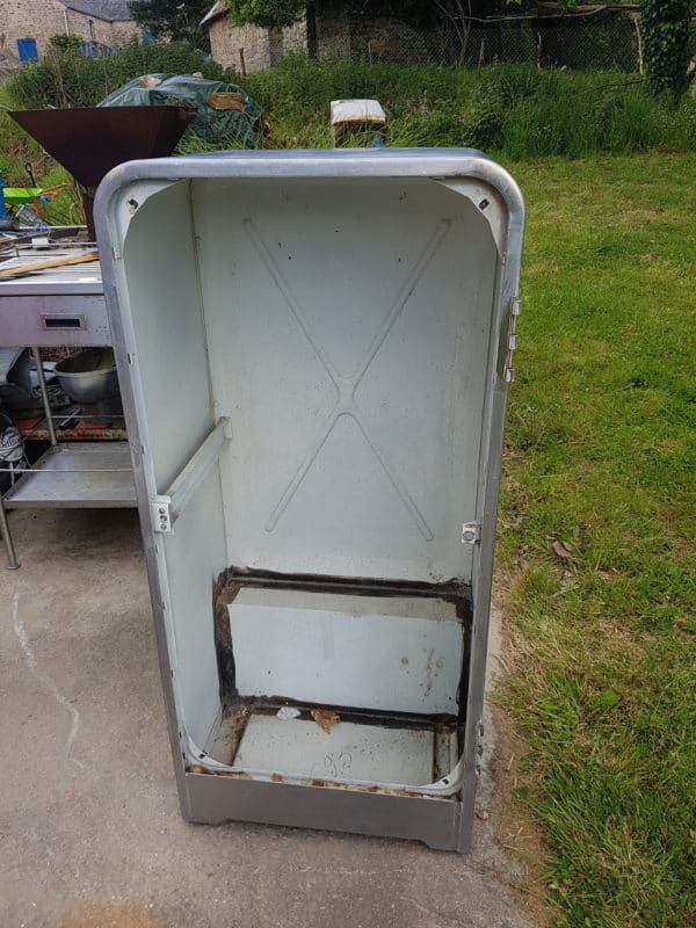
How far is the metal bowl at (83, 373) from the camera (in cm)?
365.2
